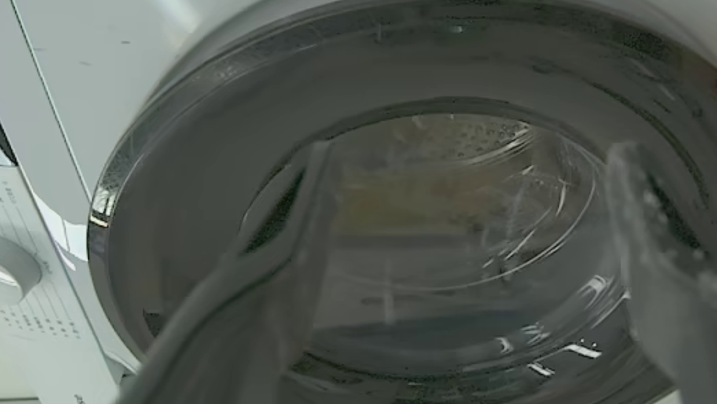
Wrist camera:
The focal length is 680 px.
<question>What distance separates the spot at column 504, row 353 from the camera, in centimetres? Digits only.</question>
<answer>63.5</answer>
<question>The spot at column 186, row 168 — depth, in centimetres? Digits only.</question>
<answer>42.2</answer>
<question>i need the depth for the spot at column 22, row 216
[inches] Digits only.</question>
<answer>21.5</answer>
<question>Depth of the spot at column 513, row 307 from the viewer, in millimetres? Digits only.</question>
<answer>636</answer>
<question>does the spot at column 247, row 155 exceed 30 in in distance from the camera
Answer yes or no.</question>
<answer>No</answer>
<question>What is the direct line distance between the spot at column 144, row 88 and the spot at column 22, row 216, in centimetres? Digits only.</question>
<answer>16.8</answer>
